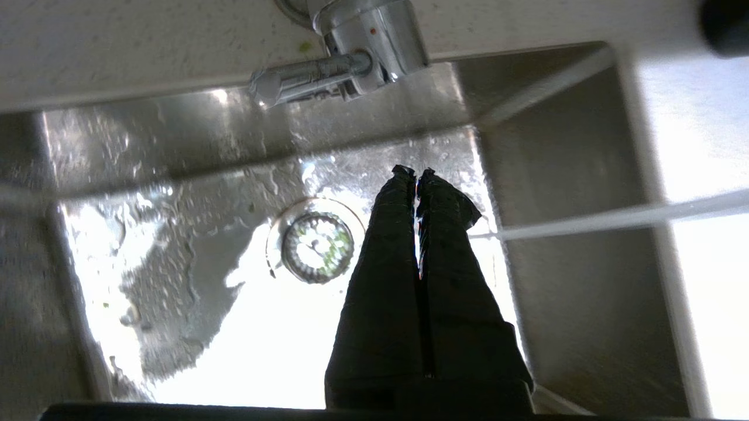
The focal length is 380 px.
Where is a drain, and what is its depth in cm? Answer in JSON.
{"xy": [316, 237], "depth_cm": 43.9}
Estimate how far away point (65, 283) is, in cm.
35.6
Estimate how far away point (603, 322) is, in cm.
39.0
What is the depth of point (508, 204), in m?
0.467
